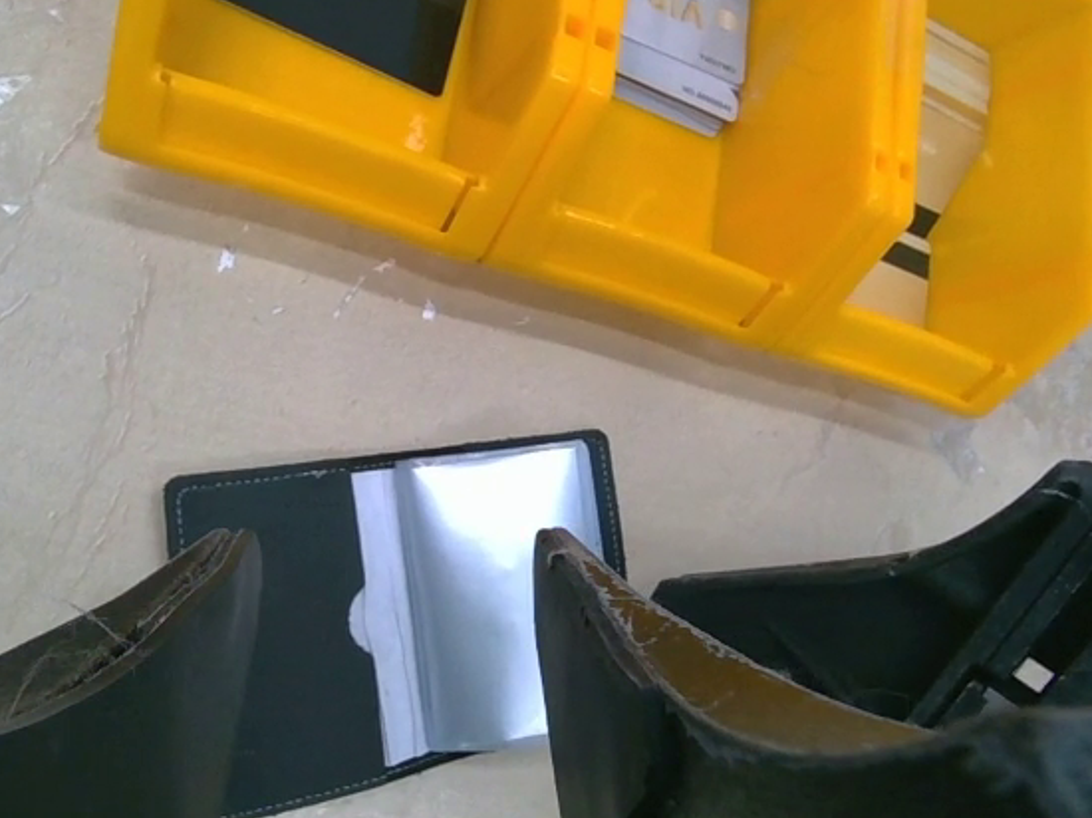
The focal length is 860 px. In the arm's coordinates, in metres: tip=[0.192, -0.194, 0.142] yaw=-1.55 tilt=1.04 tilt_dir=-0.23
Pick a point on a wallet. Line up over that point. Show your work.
Wallet: at (392, 687)
Going straight down, the gripper lands at: (245, 546)
Offset right in the image ≈ 0.048 m
Offset up in the image ≈ -0.045 m
Image right, in the arm's axes = (cos(yaw), sin(yaw)) = (cos(-1.55), sin(-1.55)) = (0.021, -1.000)
Image up, in the arm's axes = (-sin(yaw), cos(yaw)) = (1.000, 0.021)
Move = offset right · image right + offset up · image up = 0.048 · (0.021, -1.000) + (-0.045) · (1.000, 0.021) = (-0.044, -0.049) m
Target = tip + move = (0.192, -0.194) + (-0.044, -0.049) = (0.148, -0.243) m
Length of the move = √((-0.044)² + (-0.049)²) = 0.066 m
Lined up already (within 0.02 m)? 0.066 ≥ 0.02, so no
